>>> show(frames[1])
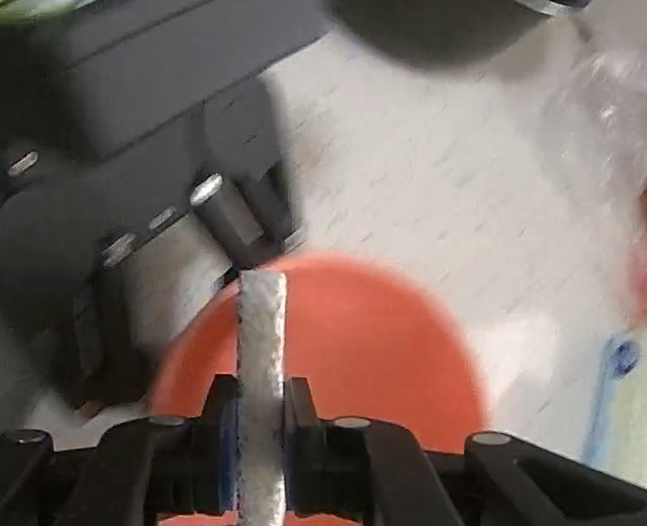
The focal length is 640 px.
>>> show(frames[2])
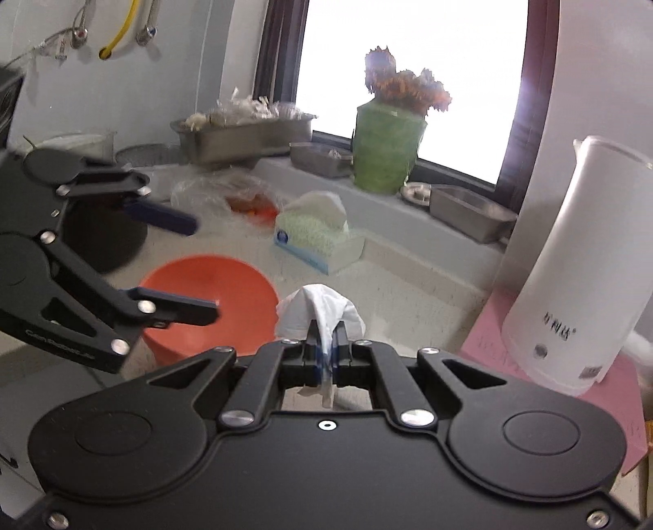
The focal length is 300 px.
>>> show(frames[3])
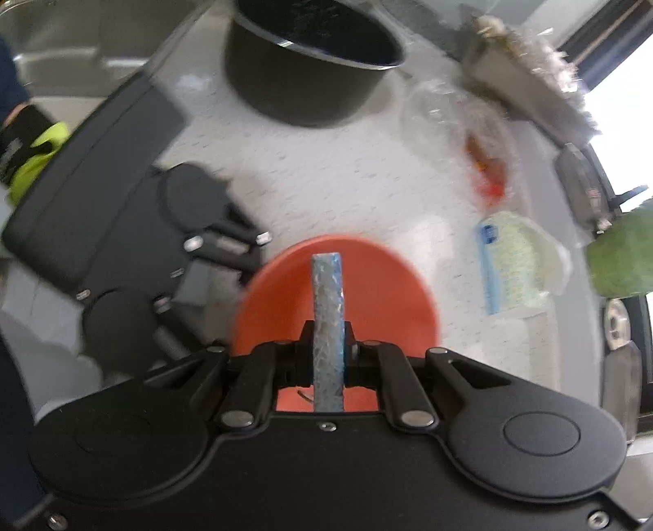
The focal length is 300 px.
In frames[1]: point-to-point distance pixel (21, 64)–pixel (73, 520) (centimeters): 9.3
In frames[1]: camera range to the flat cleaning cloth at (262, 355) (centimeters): 11.8
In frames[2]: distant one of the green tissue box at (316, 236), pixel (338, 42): pixel (338, 42)
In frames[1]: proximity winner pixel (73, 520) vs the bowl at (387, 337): pixel (73, 520)
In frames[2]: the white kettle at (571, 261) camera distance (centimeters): 17.8
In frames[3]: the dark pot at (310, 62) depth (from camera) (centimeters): 22.4
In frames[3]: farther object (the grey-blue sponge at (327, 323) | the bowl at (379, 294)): bowl
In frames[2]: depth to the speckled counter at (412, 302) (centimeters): 42.5
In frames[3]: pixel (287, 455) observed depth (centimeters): 4.7
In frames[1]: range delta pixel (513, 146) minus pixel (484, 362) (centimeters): 7.1
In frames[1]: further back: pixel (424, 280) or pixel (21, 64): pixel (424, 280)
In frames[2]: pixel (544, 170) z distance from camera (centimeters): 26.3
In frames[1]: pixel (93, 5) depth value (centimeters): 11.0
